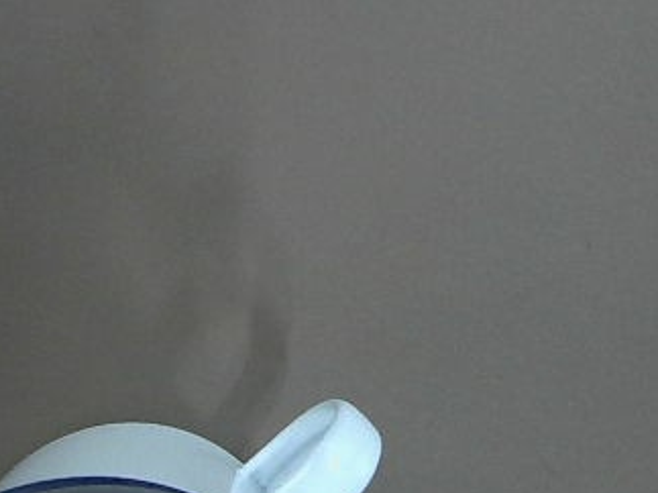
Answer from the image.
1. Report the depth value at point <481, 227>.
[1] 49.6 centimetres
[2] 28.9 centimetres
2
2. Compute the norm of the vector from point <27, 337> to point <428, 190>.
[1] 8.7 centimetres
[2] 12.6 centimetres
2
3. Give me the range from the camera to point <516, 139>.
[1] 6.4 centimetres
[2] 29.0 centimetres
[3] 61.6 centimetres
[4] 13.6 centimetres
2
